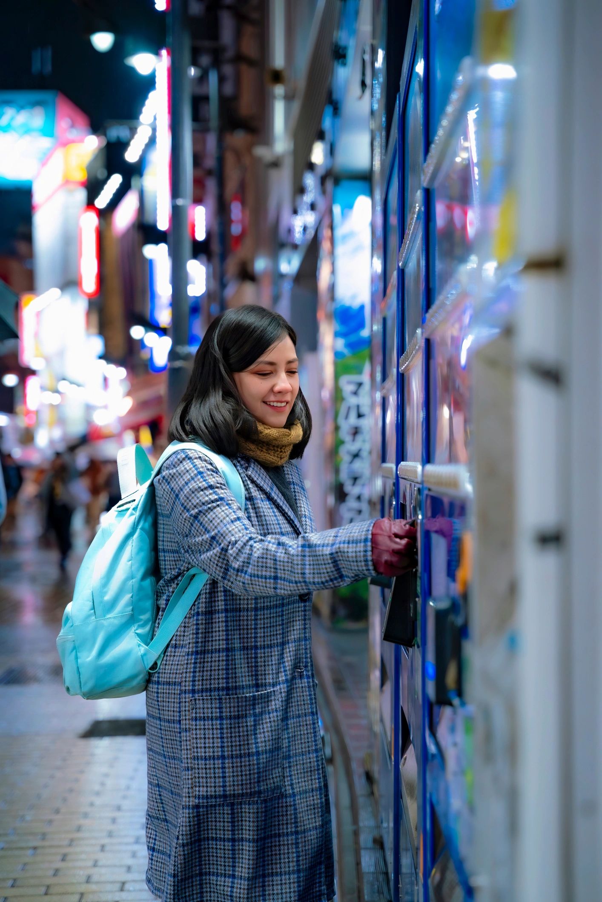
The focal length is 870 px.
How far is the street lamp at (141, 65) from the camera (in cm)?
709.0
